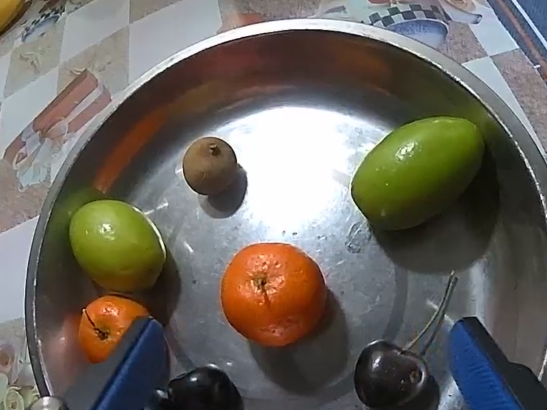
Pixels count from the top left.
Operator: Which side of the photo is the round green fruit at 116,245 on, right or left?
Robot: Left
Operator: Trimming the image from the bottom edge upward, which of the round green fruit at 116,245 or the small brown round fruit at 210,166 stays visible longer?
Robot: The small brown round fruit
Operator: If x were measured leftward from the right edge, which of the steel bowl at 545,179 and the image centre would have the higher x, the centre or the object?
Robot: The centre
